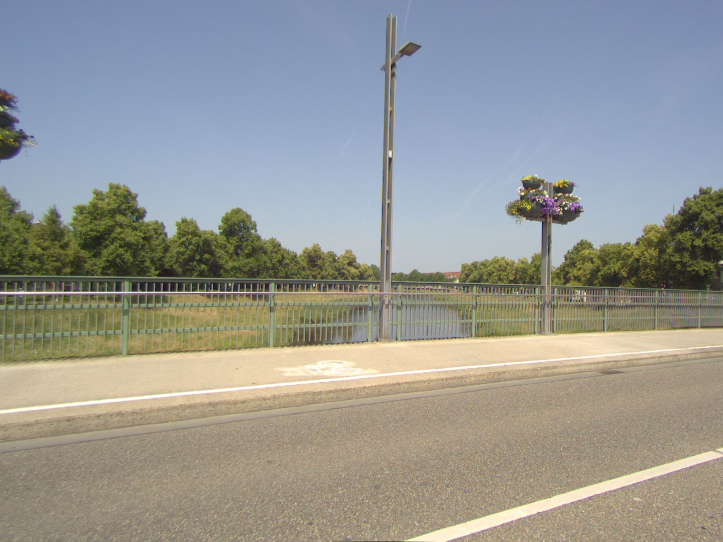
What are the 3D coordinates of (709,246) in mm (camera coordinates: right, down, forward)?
(51843, -3499, 63570)

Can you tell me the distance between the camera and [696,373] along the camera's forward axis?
7.30 m

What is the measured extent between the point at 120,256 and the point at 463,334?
197ft

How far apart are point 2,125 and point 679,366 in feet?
38.9

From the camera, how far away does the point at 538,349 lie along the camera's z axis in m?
8.81

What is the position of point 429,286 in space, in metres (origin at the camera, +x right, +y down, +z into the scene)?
(1.61, 0.35, 10.30)

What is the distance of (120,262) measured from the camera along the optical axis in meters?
60.5

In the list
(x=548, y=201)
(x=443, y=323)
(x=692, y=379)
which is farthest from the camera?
(x=548, y=201)

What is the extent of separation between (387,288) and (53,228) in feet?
190

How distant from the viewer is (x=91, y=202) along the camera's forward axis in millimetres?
58413

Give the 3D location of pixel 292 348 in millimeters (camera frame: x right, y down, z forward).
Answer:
(-1291, 1423, 8519)

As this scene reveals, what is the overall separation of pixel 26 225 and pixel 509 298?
65552 mm

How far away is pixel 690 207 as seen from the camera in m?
64.0

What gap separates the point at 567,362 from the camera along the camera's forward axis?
771cm

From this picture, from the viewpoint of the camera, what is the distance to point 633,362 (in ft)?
27.5

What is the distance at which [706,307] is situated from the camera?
1528 centimetres

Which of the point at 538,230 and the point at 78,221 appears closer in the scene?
the point at 538,230

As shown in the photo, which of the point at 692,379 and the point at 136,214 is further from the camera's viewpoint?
the point at 136,214

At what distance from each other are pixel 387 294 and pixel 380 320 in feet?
1.86

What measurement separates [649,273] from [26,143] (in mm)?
83124

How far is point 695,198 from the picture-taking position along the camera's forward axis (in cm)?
6402

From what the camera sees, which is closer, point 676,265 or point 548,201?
point 548,201

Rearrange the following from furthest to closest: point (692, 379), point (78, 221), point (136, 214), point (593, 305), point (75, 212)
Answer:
point (136, 214) → point (75, 212) → point (78, 221) → point (593, 305) → point (692, 379)
